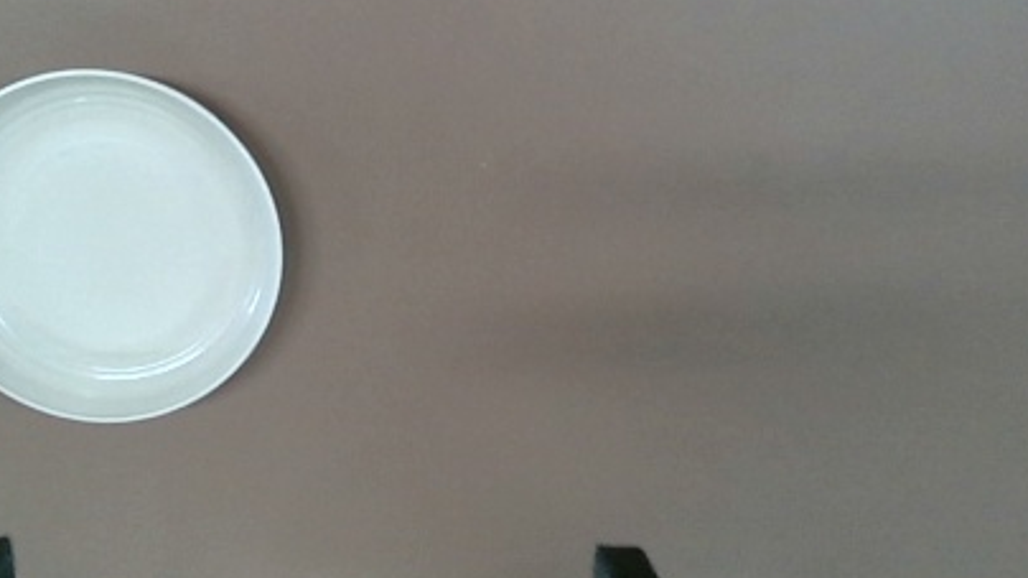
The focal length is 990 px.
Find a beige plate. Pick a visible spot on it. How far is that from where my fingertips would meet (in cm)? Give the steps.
Where the fingertips would meet: pixel (313, 566), depth ≈ 16.4 cm
Beige plate: pixel (97, 245), depth ≈ 55.1 cm
Forward = object depth - fingertip depth = 55.1 - 16.4 = 38.7 cm
Right of the fingertips ≈ -14.6 cm
Down from the fingertips ≈ -3.8 cm
Straight-line distance = √(forward² + right² + down²) = √(38.7² + (-14.6)² + (-3.8)²) = 41.5 cm
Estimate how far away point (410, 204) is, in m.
0.56
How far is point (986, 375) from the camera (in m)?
0.59
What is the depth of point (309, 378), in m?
0.58
